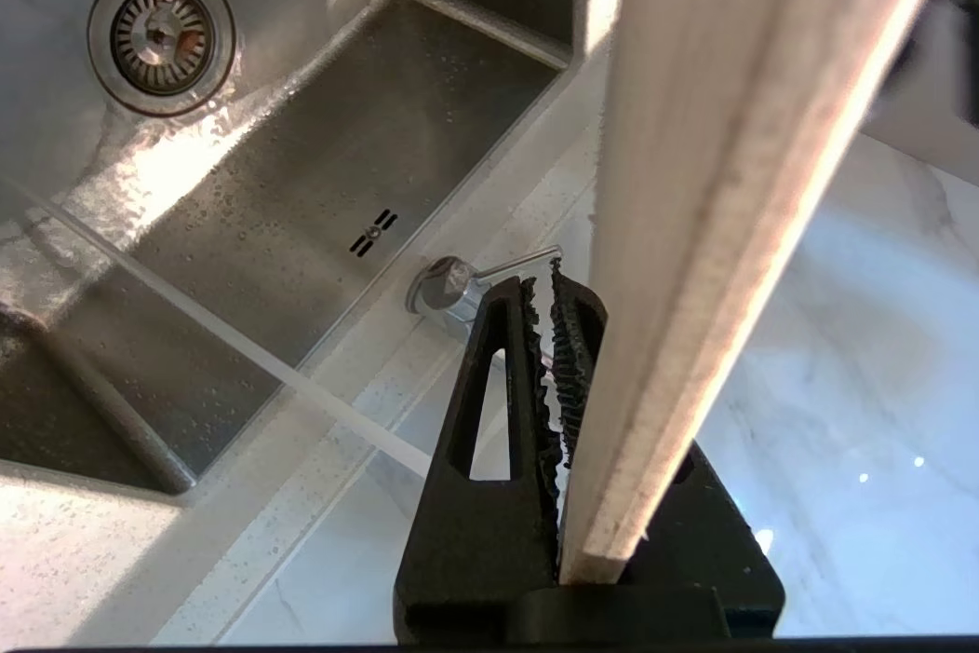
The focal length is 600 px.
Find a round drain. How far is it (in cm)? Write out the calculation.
Position in the image: (161, 25)
Edge pixels: (89, 48), (233, 48)
Span in the image = 233 − 89 = 144 px
True span ≈ 11.1 cm
Distance from the camera = focal length × true span / span in the image = 600 × 11.1 / 144 = 46.2 cm
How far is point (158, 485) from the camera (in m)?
0.420
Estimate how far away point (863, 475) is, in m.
0.495
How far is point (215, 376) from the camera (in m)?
0.477
